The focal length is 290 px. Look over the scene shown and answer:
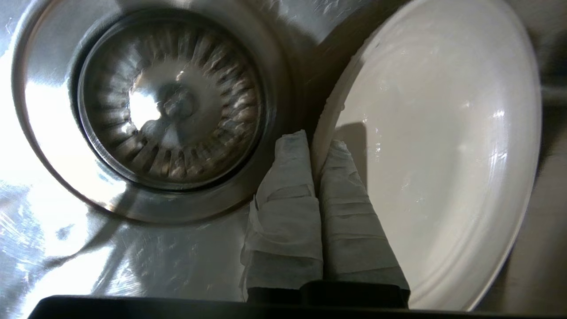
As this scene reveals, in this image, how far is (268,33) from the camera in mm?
154

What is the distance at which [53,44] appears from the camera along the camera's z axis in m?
0.12

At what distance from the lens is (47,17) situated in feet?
0.38

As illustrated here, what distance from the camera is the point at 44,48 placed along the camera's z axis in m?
0.12
